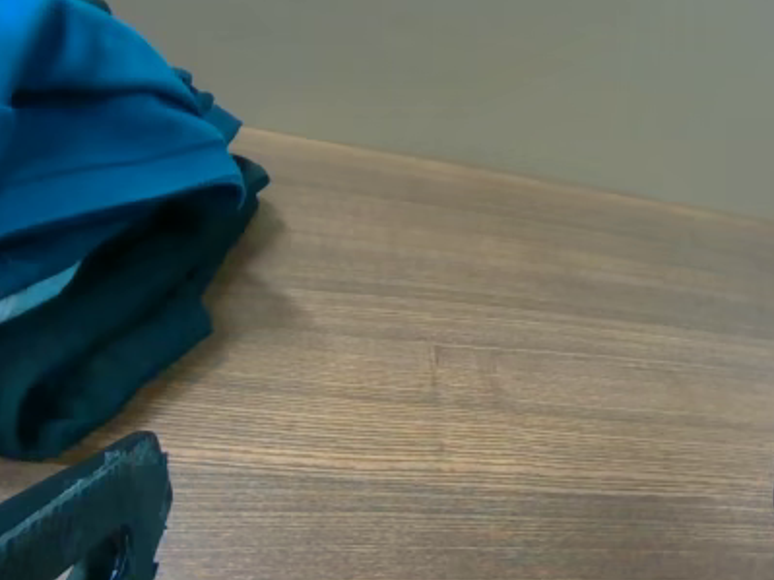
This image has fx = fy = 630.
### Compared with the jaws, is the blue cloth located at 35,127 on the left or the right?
left

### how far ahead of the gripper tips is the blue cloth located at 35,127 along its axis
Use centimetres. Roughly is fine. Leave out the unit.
17

